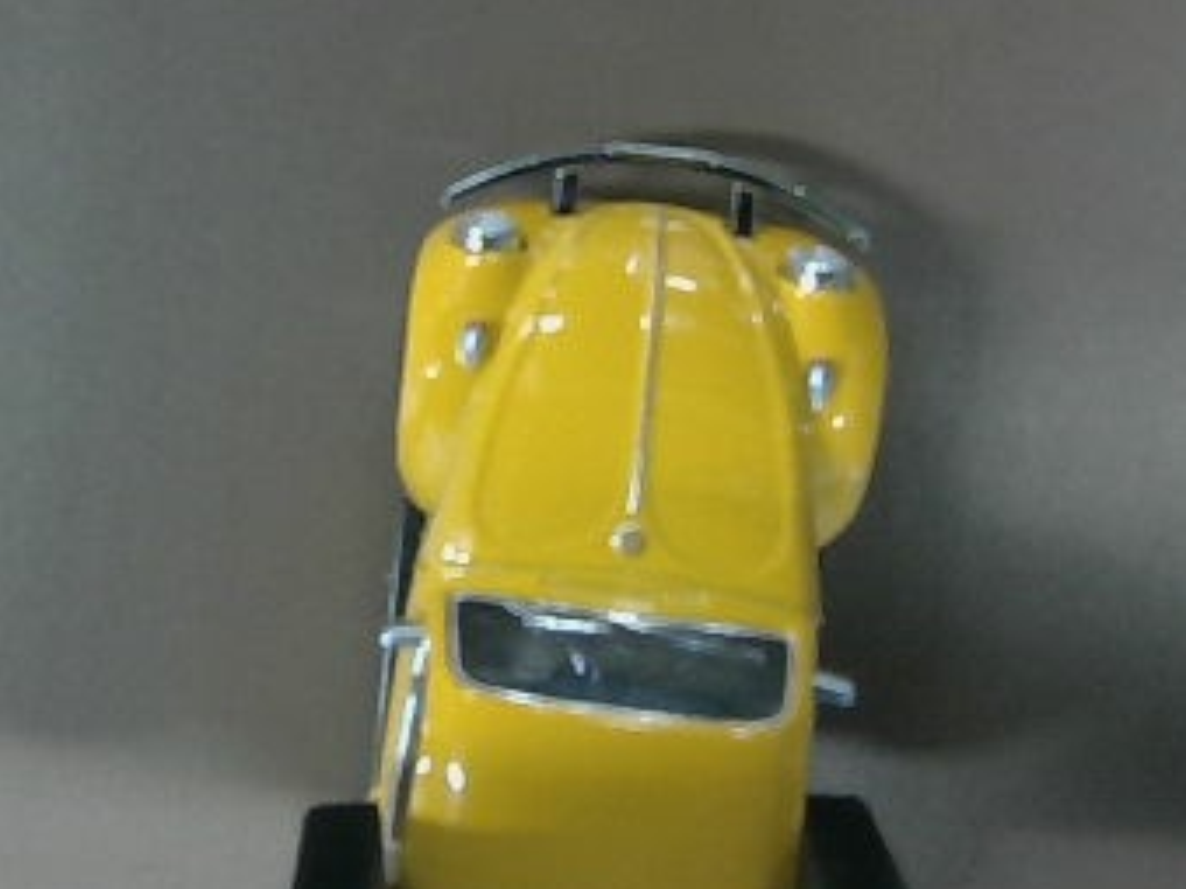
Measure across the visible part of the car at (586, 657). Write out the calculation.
Actual size ≈ 4.0 cm
Opposite edges: (382, 640), (811, 676)
Size in pixels = √((811 - 382)² + (676 - 640)²) = 431 px
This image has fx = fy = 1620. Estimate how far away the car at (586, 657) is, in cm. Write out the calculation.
Distance = focal length × actual size / size in pixels = 1620 × 4.0 / 431 = 15.0 cm
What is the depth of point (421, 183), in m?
0.18
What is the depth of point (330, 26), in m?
0.18
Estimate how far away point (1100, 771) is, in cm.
18.3
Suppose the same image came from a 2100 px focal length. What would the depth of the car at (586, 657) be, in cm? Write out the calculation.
Distance = focal length × actual size / size in pixels = 2100 × 4.0 / 431 = 19.5 cm
